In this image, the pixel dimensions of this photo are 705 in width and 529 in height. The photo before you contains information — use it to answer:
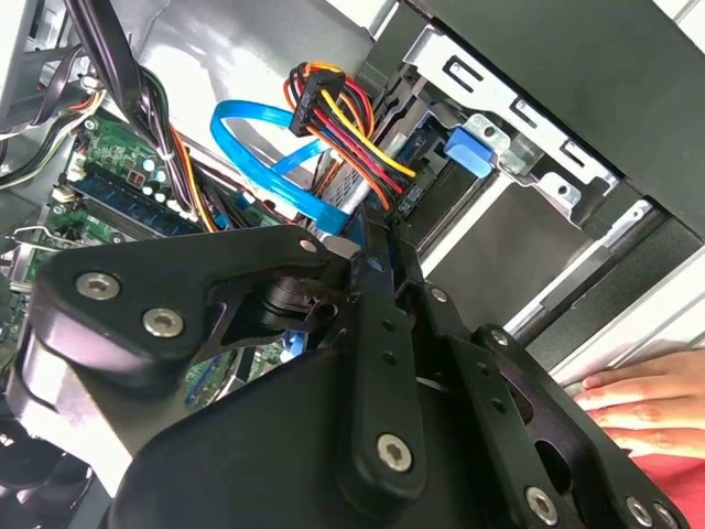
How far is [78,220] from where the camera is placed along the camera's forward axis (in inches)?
12.60

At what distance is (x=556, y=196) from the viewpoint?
0.159m

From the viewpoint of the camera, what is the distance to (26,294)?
0.350 meters

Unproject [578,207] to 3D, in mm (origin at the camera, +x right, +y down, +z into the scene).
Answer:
(83, -19, 157)

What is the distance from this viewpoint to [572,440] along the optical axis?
9.6 centimetres

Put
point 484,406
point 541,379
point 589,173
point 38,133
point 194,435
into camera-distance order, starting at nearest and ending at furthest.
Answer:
point 194,435
point 484,406
point 541,379
point 589,173
point 38,133

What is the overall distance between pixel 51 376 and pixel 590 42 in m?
0.149

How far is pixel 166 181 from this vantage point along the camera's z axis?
0.988ft

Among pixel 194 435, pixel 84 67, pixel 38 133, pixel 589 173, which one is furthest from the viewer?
pixel 38 133

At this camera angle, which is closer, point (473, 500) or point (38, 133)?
point (473, 500)

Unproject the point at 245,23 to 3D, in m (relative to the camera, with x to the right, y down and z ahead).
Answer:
(-0.066, -0.149, 0.272)

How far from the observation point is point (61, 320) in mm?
66

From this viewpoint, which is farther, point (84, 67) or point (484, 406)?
point (84, 67)

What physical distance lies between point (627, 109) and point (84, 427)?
15.6cm

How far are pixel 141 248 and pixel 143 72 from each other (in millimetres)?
173

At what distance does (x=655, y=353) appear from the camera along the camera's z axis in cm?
40.9

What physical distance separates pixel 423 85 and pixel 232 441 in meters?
0.150

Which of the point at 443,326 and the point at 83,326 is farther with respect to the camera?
the point at 443,326

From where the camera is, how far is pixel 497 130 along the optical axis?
14.6cm

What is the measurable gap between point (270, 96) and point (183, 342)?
257 mm

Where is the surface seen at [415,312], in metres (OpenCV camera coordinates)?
(0.019, 0.015, 0.126)

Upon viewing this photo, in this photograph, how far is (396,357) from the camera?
0.280 feet

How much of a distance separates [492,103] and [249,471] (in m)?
0.120
